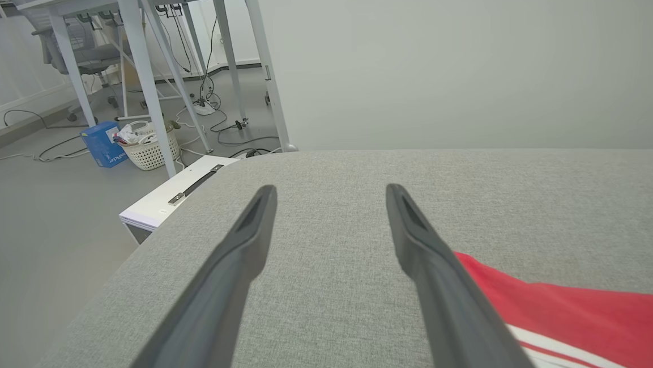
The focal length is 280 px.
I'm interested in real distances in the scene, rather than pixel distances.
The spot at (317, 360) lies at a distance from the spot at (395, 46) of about 561 mm.
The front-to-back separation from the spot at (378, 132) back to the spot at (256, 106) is 1219 mm.
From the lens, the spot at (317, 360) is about 204 mm away.
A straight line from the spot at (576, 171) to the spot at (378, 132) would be 410 mm long.
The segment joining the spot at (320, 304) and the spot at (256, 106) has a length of 1851 mm.
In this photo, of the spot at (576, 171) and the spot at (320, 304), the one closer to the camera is the spot at (320, 304).
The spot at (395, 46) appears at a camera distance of 556 mm.
